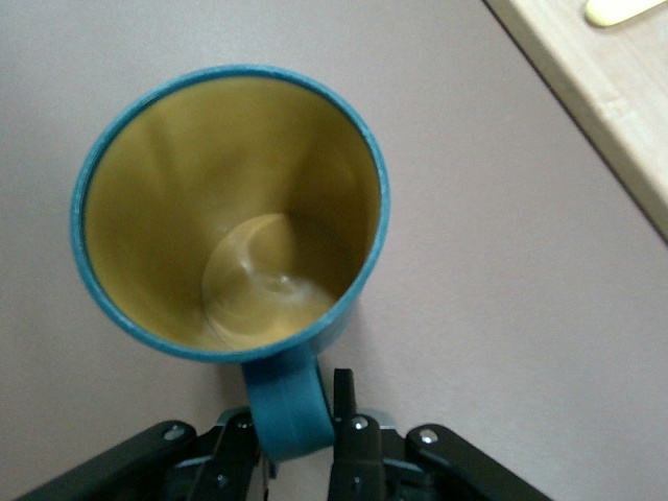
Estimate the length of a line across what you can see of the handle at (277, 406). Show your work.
Actual span ≈ 2.0 cm
Opposite edges: (251, 413), (324, 395)
Span in pixels = √((324 − 251)² + (413 − 395)²) = 75 px
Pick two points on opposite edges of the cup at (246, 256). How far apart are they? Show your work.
Actual span ≈ 7.3 cm
Opposite edges: (71, 212), (362, 286)
Span in pixels = √((362 − 71)² + (286 − 212)²) = 300 px
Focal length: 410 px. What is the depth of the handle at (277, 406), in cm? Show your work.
Distance = focal length × actual span ÷ span in pixels = 410 × 2.0 ÷ 75 = 10.9 cm
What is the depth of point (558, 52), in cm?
23.9
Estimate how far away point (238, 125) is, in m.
0.133
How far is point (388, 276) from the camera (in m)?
0.215
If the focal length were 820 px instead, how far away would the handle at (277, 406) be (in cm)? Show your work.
Distance = focal length × actual span ÷ span in pixels = 820 × 2.0 ÷ 75 = 21.9 cm
